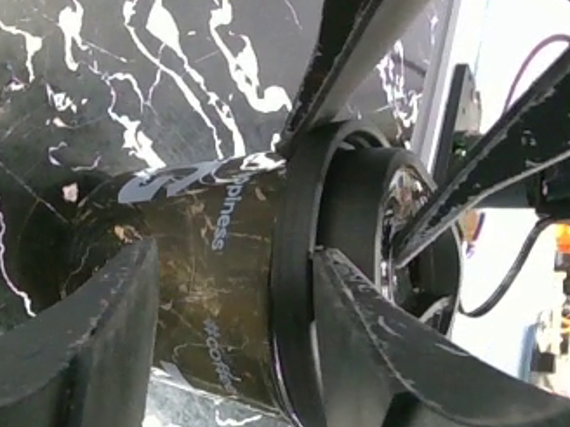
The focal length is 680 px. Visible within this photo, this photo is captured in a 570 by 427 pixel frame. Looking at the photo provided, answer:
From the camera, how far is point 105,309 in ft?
0.330

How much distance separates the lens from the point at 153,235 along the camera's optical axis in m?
0.185

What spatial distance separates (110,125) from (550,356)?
0.848 metres

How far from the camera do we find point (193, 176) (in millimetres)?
195

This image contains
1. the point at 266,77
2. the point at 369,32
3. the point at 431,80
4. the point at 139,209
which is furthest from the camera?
the point at 431,80

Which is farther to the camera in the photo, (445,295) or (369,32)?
(445,295)

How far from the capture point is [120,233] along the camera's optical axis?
196mm

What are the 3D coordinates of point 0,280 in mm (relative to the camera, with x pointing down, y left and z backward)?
(20, 85, -198)

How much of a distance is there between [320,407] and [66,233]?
10.5 cm

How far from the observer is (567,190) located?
19.98 inches

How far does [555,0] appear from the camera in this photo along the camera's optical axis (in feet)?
2.575

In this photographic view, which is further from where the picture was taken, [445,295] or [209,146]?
[209,146]

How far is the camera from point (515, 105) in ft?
0.447

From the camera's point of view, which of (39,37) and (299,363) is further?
(39,37)

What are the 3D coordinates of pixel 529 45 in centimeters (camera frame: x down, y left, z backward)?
(-20.7, -29.9, -83.6)

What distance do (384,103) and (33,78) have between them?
0.298 meters

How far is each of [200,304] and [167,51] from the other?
0.129 meters

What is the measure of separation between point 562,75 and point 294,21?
0.246 m

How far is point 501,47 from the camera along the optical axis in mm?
757

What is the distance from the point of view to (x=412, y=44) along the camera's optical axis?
0.511 metres

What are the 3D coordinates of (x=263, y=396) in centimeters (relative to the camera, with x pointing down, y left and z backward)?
(4.6, 0.6, -17.4)

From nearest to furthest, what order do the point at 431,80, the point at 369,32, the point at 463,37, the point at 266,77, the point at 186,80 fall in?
the point at 369,32 < the point at 186,80 < the point at 266,77 < the point at 431,80 < the point at 463,37

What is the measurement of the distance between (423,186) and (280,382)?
0.229ft
